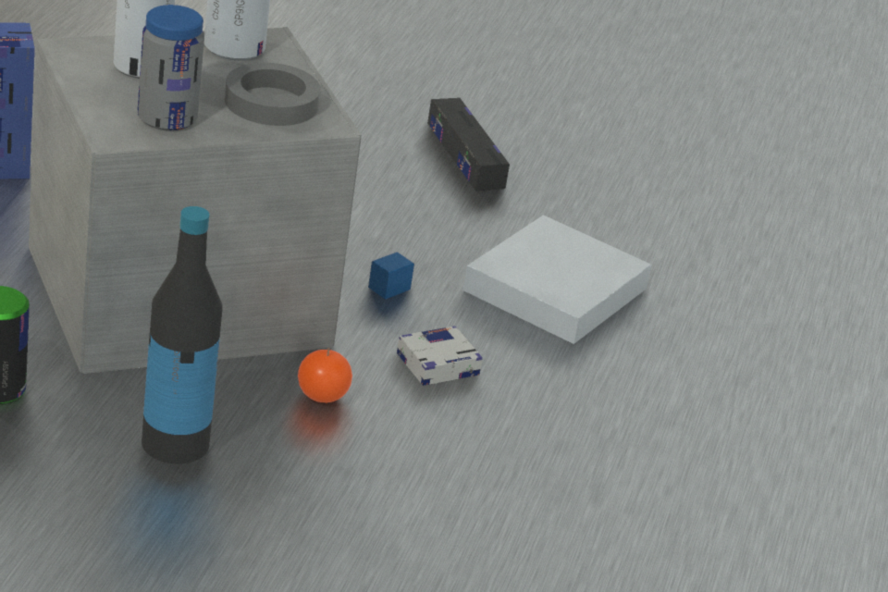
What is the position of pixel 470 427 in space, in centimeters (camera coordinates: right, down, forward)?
(3.1, 15.4, 255.1)

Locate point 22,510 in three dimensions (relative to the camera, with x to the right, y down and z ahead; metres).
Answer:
(-0.447, 0.227, 2.315)

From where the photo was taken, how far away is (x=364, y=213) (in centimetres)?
293.3

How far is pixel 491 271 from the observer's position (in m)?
2.77

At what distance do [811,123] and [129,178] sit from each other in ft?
4.29

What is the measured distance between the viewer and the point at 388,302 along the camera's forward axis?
9.039ft

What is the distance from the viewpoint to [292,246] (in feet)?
8.36

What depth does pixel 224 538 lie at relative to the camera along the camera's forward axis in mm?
2320

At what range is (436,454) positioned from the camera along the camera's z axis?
249.7cm

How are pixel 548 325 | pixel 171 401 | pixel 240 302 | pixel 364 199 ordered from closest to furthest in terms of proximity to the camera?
pixel 171 401 → pixel 240 302 → pixel 548 325 → pixel 364 199

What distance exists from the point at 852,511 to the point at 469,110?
0.92 m

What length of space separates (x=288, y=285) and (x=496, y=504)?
0.37 meters

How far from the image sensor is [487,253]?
2810mm

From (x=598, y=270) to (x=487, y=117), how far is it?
484 mm

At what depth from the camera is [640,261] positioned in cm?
284.7

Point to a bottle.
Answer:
(183, 351)

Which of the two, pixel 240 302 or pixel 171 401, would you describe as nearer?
pixel 171 401

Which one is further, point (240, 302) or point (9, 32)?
point (9, 32)
